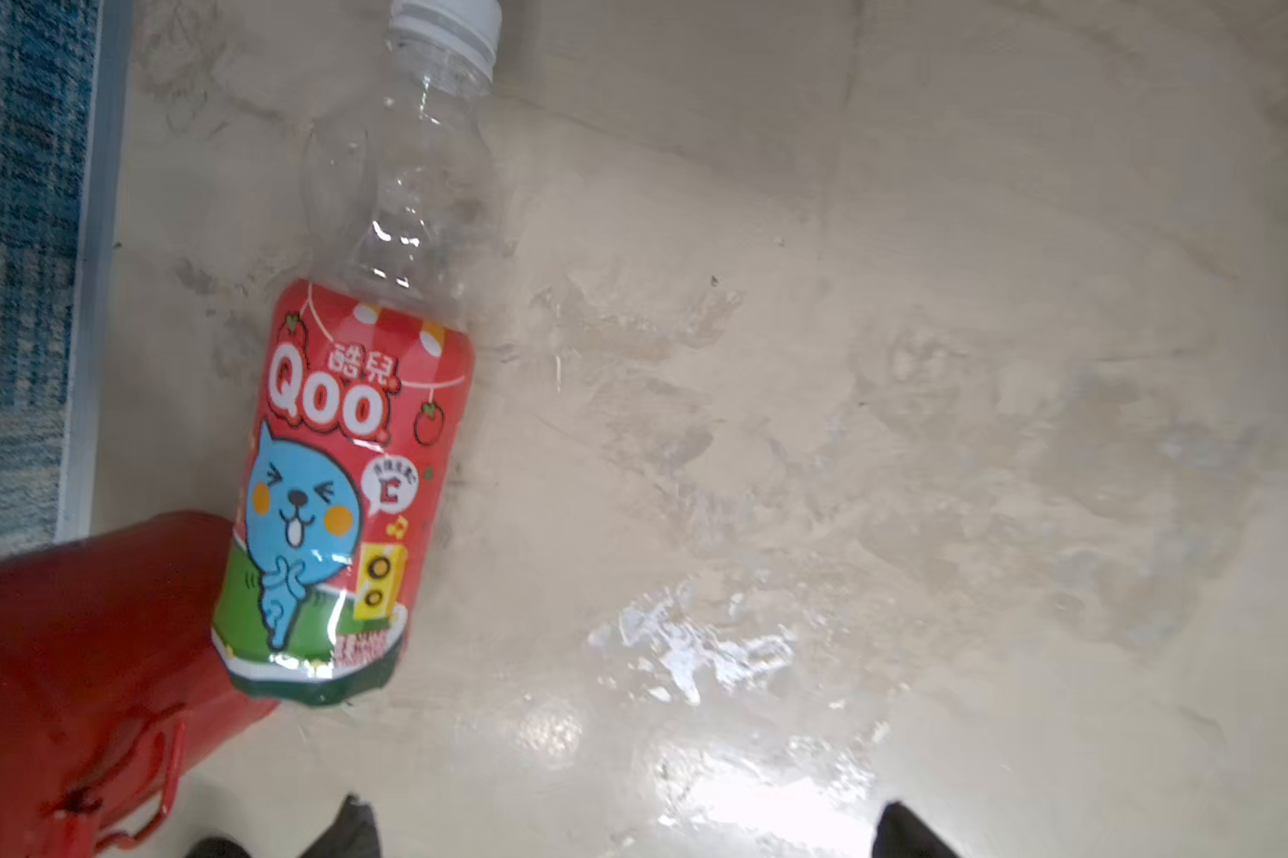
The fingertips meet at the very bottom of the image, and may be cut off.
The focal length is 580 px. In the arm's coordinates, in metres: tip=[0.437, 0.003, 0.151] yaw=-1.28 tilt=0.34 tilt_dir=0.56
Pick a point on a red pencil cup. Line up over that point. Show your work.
Red pencil cup: at (34, 644)
Spot straight below the gripper: (664, 591)
Error right in the picture ≈ -0.164 m
Error up in the picture ≈ 0.007 m, ignoring height (the point only appears below the landing spot because of the viewpoint)
Picture right, in the arm's axes = (cos(yaw), sin(yaw)) = (cos(-1.28), sin(-1.28)) = (0.287, -0.958)
Picture up, in the arm's axes = (-sin(yaw), cos(yaw)) = (0.958, 0.287)
Move = error right × picture right + error up × picture up = -0.164 × (0.287, -0.958) + 0.007 × (0.958, 0.287) = (-0.040, 0.159) m
Goal = tip + move = (0.437, 0.003) + (-0.040, 0.159) = (0.397, 0.162) m
Distance to move = √((-0.040)² + 0.159²) = 0.164 m
Already lined up (within 0.02 m)? 0.164 ≥ 0.02, so no
